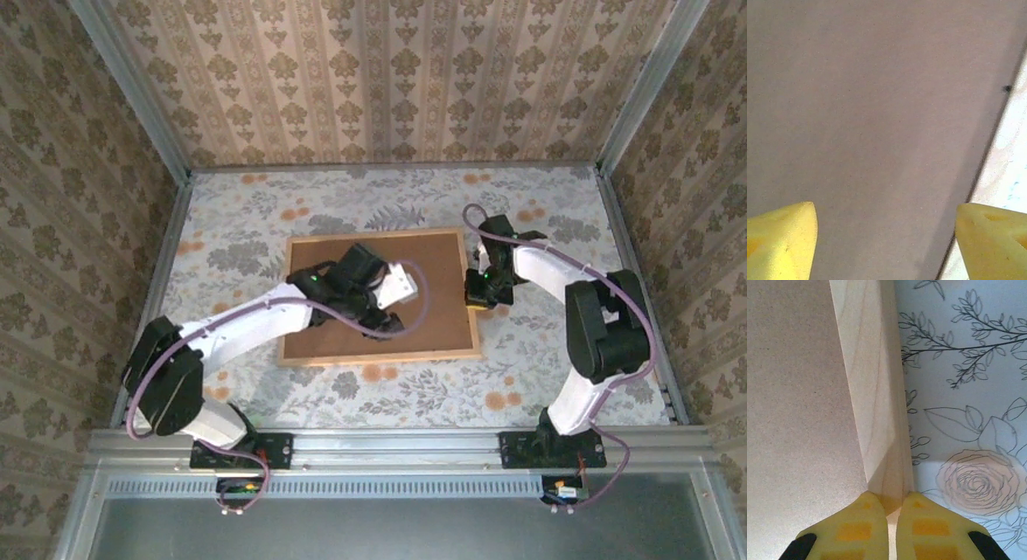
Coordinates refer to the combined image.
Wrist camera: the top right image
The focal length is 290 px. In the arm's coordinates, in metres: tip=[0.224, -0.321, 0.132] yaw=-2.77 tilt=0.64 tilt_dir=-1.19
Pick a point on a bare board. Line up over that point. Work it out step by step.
Bare board: at (839, 65)
Spot straight below the gripper: (898, 188)
Gap right in the image ≈ -0.044 m
Gap up in the image ≈ 0.091 m
Image right, in the arm's axes = (cos(yaw), sin(yaw)) = (cos(-2.77), sin(-2.77)) = (-0.932, -0.363)
Image up, in the arm's axes = (-sin(yaw), cos(yaw)) = (0.363, -0.932)
Move = gap right * image right + gap up * image up = -0.044 * (-0.932, -0.363) + 0.091 * (0.363, -0.932) = (0.074, -0.069) m
Target = tip + move = (0.224, -0.321) + (0.074, -0.069) = (0.298, -0.390) m
Length of the move = sqrt(0.074^2 + (-0.069)^2) = 0.101 m
Lined up already (within 0.02 m)? 0.101 >= 0.02, so no
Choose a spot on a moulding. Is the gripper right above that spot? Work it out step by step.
Moulding: at (1022, 80)
Spot straight below the gripper: (898, 188)
Gap right in the image ≈ 0.095 m
Gap up in the image ≈ 0.078 m
Image right, in the arm's axes = (cos(yaw), sin(yaw)) = (cos(-2.77), sin(-2.77)) = (-0.932, -0.363)
Image up, in the arm's axes = (-sin(yaw), cos(yaw)) = (0.363, -0.932)
Move = gap right * image right + gap up * image up = 0.095 * (-0.932, -0.363) + 0.078 * (0.363, -0.932) = (-0.060, -0.107) m
Target = tip + move = (0.224, -0.321) + (-0.060, -0.107) = (0.164, -0.428) m
Length of the move = sqrt((-0.060)^2 + (-0.107)^2) = 0.123 m
Lined up (within 0.02 m)? 0.123 >= 0.02, so no
